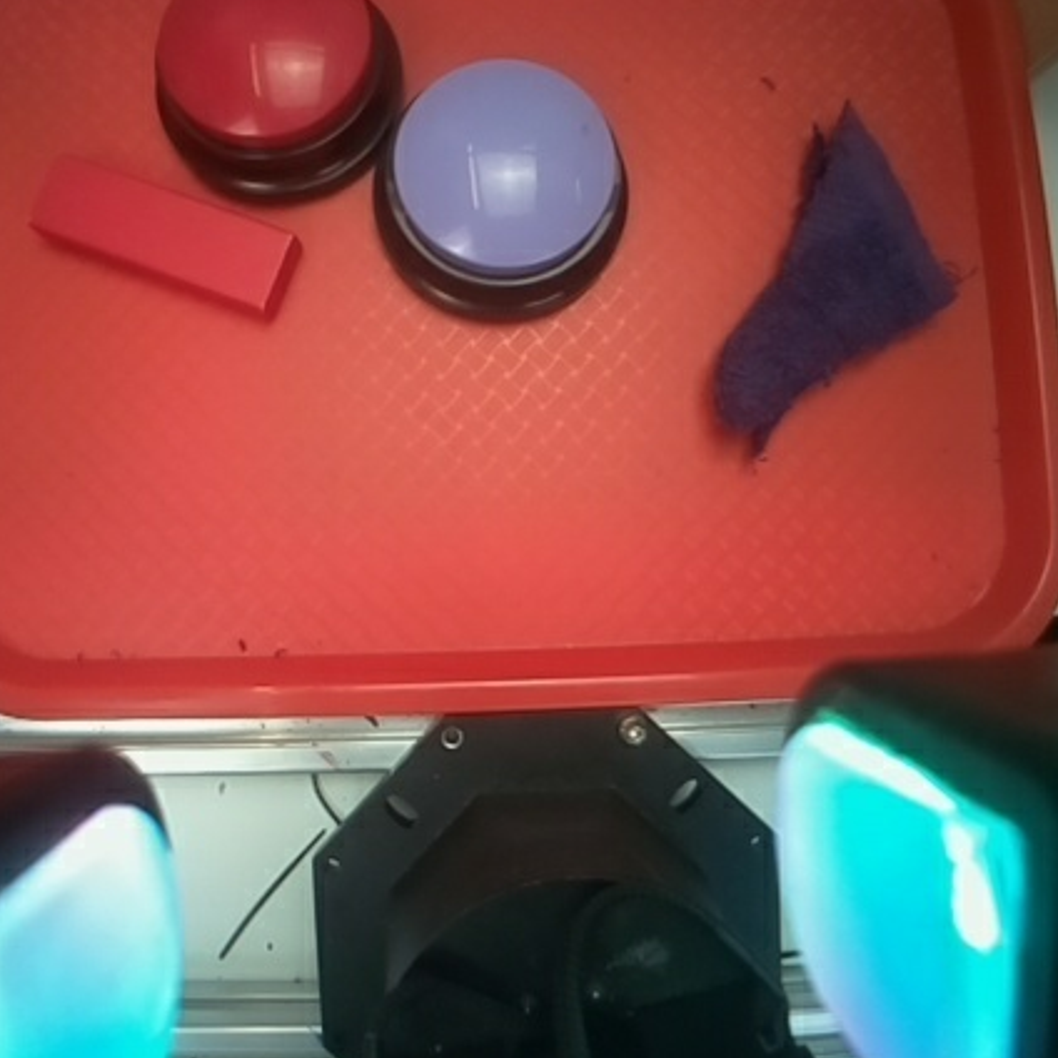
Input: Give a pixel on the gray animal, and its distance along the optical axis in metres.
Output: No gray animal in view
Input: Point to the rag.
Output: [832, 275]
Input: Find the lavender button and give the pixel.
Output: [502, 175]
